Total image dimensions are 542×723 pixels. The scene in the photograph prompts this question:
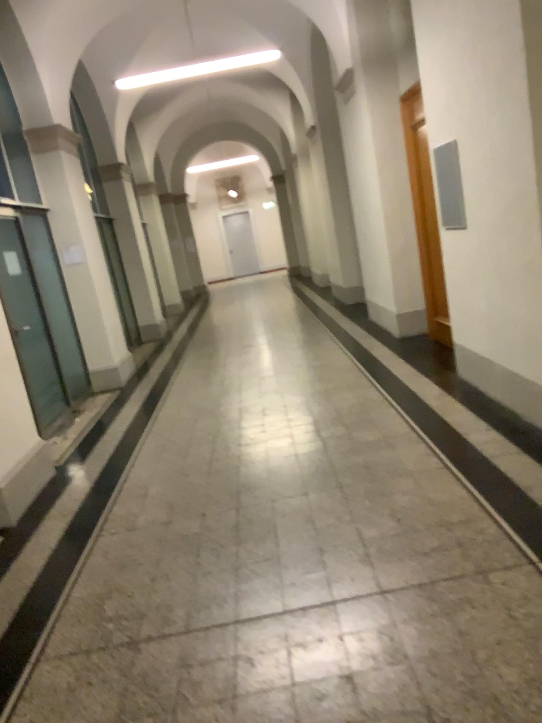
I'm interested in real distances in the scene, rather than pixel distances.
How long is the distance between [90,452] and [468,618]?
3408 mm

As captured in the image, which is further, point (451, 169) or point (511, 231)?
point (451, 169)

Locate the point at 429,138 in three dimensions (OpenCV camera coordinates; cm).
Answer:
(124, -167, 460)

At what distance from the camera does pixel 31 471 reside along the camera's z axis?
163 inches

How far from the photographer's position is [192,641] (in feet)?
7.53

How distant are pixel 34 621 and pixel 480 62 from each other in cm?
377

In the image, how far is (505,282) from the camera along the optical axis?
3.63m

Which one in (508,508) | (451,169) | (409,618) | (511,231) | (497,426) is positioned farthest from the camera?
(451,169)

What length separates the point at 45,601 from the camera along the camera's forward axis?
2775mm

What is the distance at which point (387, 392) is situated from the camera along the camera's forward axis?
4836mm

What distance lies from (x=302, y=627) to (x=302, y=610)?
101mm

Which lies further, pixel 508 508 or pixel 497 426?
pixel 497 426

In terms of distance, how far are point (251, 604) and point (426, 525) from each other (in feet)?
2.99

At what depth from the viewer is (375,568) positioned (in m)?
2.53

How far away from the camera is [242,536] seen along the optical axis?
3010 millimetres

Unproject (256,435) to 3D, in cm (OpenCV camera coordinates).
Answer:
(-10, 62, 447)

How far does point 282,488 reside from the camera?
11.4 feet

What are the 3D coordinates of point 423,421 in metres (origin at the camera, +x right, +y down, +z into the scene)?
(1.06, 0.46, 4.07)

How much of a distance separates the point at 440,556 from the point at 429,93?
3.40m

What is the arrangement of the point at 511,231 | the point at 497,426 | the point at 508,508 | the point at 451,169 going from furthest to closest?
the point at 451,169 → the point at 497,426 → the point at 511,231 → the point at 508,508

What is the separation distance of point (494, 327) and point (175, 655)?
285 cm

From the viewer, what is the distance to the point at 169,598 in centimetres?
260
